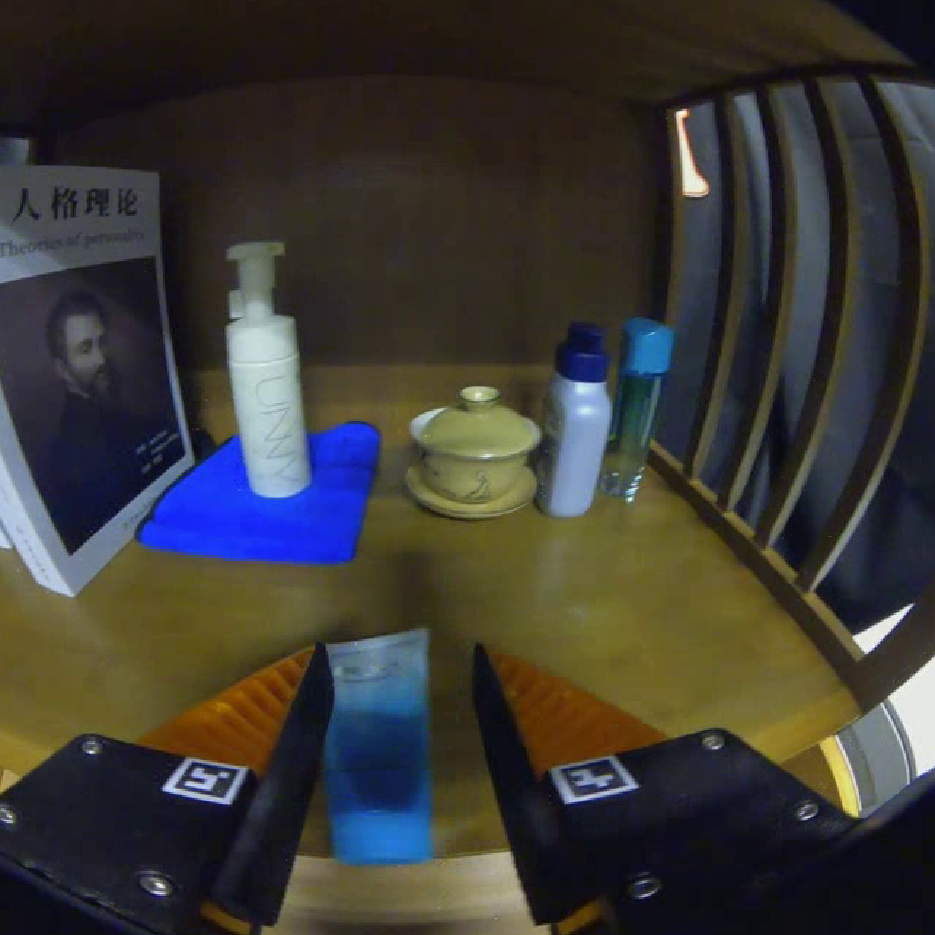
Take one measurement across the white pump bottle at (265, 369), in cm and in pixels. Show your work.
Physical span ≈ 4.2 cm
Endpoints: (229, 373), (299, 366)
Apparent span = √((299 − 229)² + (373 − 366)²) = 70 px
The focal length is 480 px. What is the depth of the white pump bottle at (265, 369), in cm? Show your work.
Distance from the camera = focal length × physical span / apparent span = 480 × 4.2 / 70 = 28.8 cm
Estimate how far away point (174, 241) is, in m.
0.313
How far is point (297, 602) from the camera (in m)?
0.230
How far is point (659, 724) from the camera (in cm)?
14.6
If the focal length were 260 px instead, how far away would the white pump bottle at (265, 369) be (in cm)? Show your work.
Distance from the camera = focal length × physical span / apparent span = 260 × 4.2 / 70 = 15.6 cm
